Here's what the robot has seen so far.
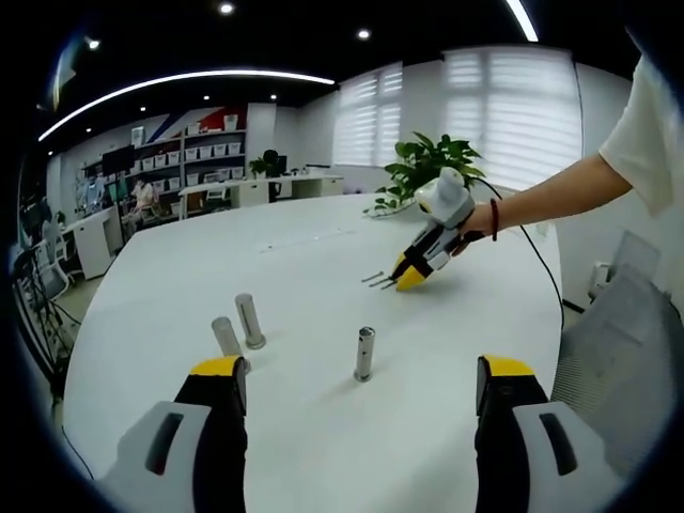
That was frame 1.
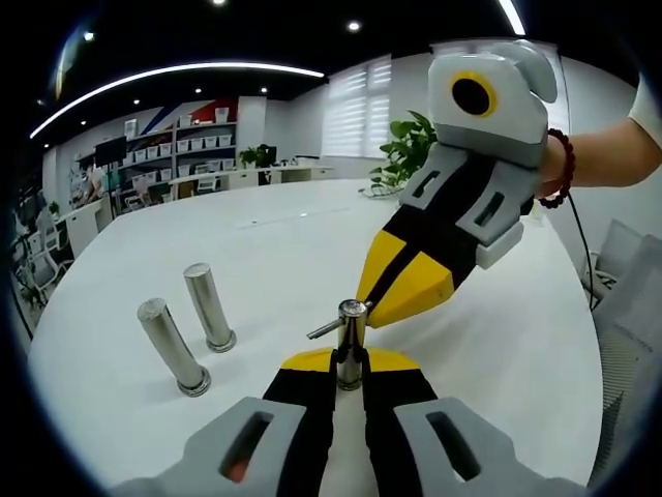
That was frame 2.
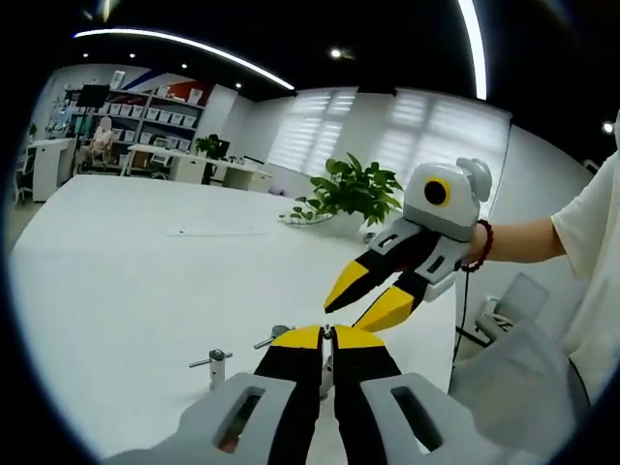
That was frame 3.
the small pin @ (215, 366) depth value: 4.7 inches.
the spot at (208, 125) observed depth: 153.3 inches.
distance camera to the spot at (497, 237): 7.6 inches.
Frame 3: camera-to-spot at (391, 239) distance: 7.6 inches.
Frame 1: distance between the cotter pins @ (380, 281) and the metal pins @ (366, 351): 8.3 inches.
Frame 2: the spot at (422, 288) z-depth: 3.7 inches.
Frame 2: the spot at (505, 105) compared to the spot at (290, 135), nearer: The spot at (505, 105).
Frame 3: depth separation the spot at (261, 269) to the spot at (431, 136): 67.5 inches.
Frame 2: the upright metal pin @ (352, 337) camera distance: 4.1 inches.
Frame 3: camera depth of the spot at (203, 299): 9.7 inches.
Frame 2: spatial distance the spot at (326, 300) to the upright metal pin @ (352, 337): 4.0 inches.
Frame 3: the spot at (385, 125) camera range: 98.7 inches.
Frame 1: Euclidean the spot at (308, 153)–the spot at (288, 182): 44.3 inches.
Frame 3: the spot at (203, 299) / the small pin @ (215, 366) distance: 6.1 inches.
